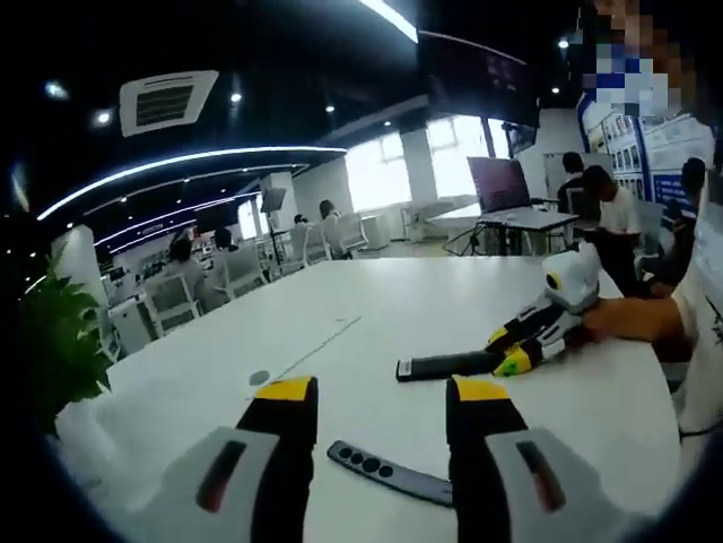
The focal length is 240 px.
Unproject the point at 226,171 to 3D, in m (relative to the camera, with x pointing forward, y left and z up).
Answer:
(4.293, 3.469, 2.376)

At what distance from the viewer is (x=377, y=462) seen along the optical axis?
0.171 meters

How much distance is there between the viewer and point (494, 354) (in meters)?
0.285

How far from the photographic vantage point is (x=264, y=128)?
125.13 inches

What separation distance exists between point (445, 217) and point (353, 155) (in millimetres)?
3951

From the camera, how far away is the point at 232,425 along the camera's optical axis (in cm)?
23.4

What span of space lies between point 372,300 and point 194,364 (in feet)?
1.535

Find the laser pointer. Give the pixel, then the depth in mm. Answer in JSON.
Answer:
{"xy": [390, 473], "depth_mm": 157}

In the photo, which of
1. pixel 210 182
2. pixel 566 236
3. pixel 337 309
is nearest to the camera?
pixel 337 309

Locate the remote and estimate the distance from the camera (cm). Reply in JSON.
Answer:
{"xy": [446, 365], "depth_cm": 29.1}

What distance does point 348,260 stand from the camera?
108.6cm

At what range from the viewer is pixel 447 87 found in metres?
0.598

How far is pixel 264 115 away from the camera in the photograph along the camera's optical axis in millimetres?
2789

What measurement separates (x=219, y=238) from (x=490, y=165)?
2.517 m

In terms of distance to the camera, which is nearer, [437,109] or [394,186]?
[437,109]

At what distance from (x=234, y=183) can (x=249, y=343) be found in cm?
665.2

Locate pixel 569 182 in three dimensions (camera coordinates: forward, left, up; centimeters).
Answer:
(147.4, -170.7, 81.6)

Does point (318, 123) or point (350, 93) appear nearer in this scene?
point (350, 93)

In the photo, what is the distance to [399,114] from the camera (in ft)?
12.535
